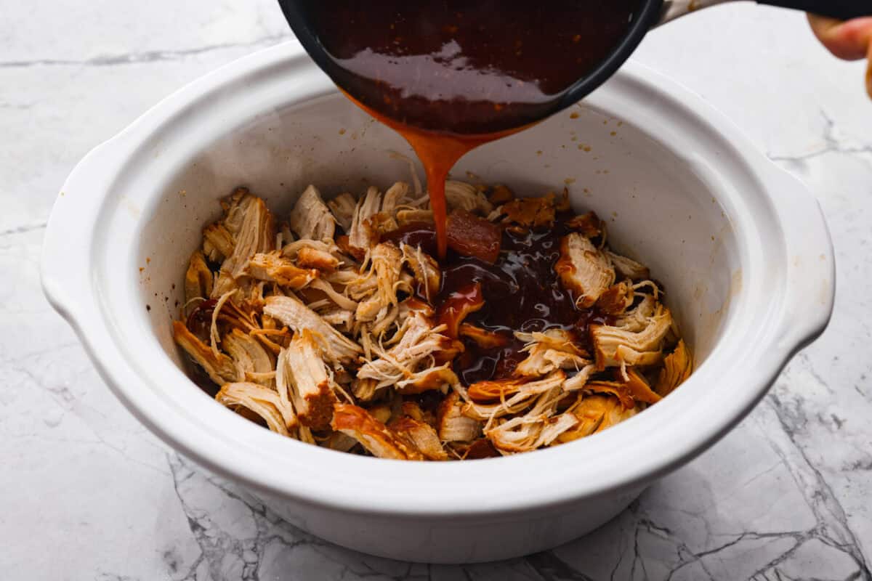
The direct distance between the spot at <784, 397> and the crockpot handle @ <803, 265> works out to 15 cm.
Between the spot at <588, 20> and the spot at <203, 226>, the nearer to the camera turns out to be the spot at <588, 20>.
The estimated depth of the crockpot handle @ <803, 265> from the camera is 55 cm.
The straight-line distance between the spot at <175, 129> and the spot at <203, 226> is 6 cm.
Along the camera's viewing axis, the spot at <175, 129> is 62 cm out.
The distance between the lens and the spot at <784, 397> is 68 cm.
